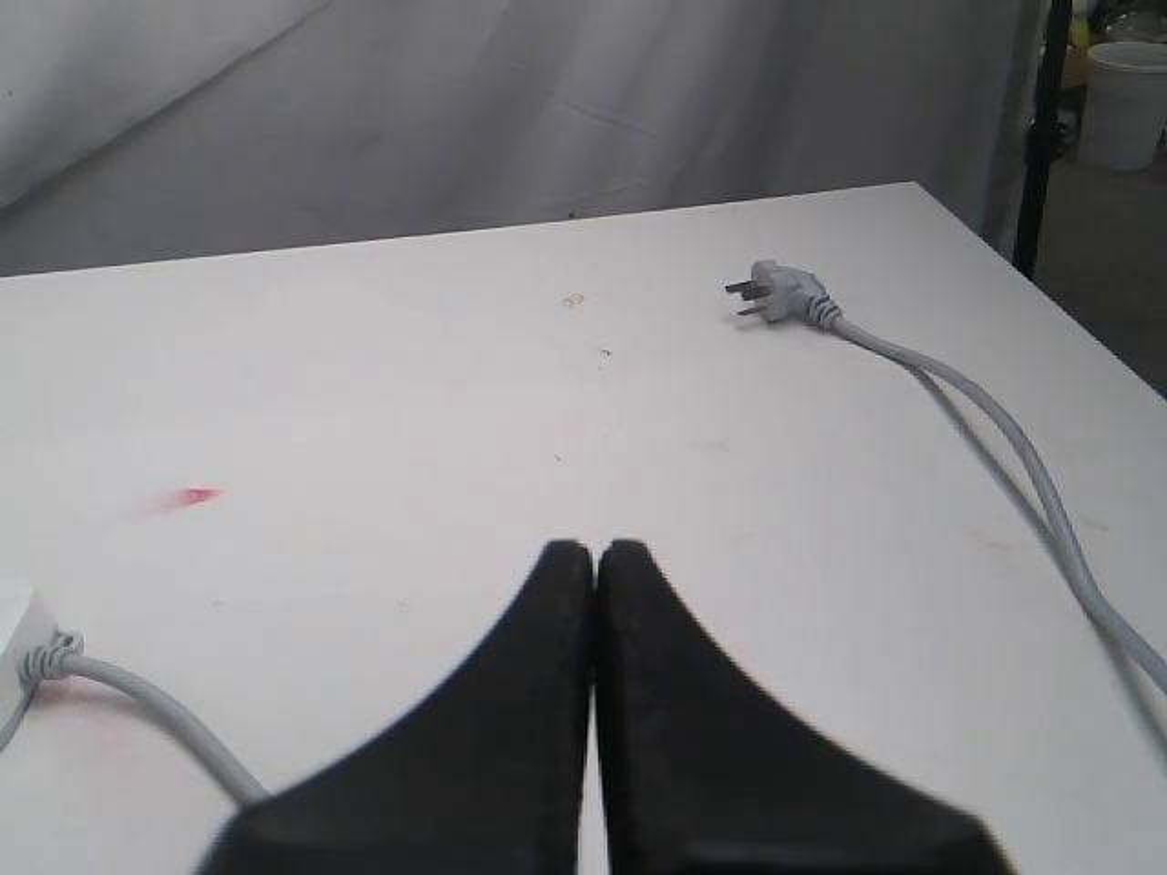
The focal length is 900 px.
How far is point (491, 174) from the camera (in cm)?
94.1
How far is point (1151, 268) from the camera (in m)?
2.076
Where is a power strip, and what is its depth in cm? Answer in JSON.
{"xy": [33, 618], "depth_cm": 33.5}
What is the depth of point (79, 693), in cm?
33.4
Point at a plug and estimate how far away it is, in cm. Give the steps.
Pixel: (784, 292)
Edges: (737, 282), (839, 309)
Size in the image = √((839 − 737)² + (309 − 282)²) = 106 px
Actual size ≈ 6.0 cm
Depth = focal length × actual size / size in the image = 900 × 6.0 / 106 = 50.9 cm
